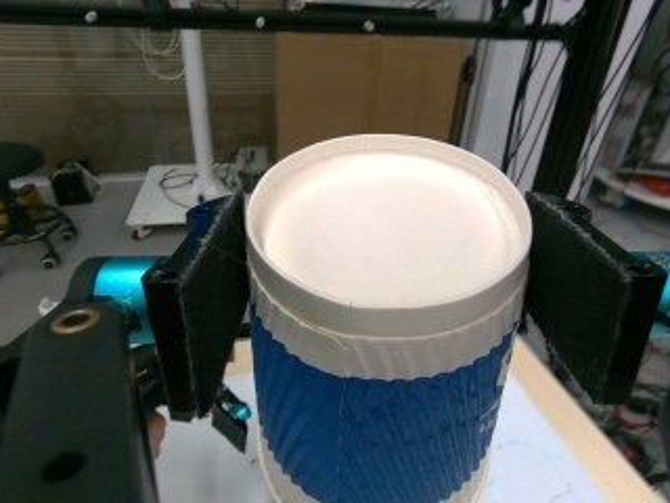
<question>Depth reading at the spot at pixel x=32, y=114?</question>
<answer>From where the picture was taken, the spot at pixel x=32, y=114 is about 2.29 metres away.</answer>
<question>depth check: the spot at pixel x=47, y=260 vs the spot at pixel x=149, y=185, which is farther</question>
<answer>Depth comparison of the spot at pixel x=47, y=260 and the spot at pixel x=149, y=185: the farther is the spot at pixel x=149, y=185.</answer>
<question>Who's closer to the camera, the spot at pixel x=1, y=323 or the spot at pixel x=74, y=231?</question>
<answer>Of the spot at pixel x=74, y=231 and the spot at pixel x=1, y=323, the one nearer the lens is the spot at pixel x=1, y=323.</answer>
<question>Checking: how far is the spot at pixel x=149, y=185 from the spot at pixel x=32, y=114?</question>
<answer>The spot at pixel x=149, y=185 and the spot at pixel x=32, y=114 sit about 0.65 metres from each other.</answer>
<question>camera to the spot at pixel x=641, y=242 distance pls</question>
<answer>The scene depth at the spot at pixel x=641, y=242 is 2.30 metres.</answer>
